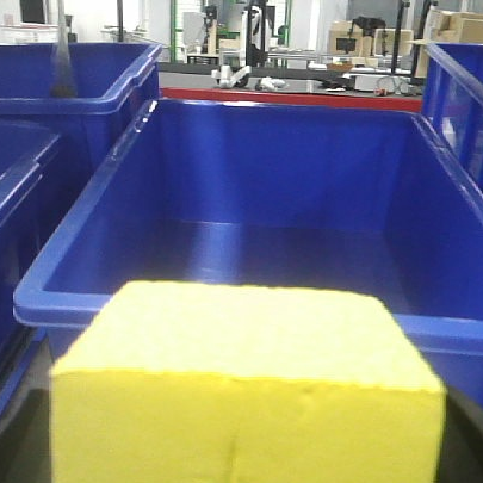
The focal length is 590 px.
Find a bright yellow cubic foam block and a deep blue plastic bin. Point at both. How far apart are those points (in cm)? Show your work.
Bright yellow cubic foam block: pixel (243, 428), depth: about 7.5 cm
Deep blue plastic bin: pixel (480, 84), depth: about 99.2 cm
Gap across the image: about 51.7 cm
Depth gap = 99.2 - 7.5 = 91.7 cm
Total distance = sqrt(gap across the image^2 + depth gap^2) = sqrt(51.7^2 + 91.7^2) = 105.3 cm
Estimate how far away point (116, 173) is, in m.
0.53
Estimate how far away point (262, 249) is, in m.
0.75
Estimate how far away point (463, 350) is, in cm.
36.2
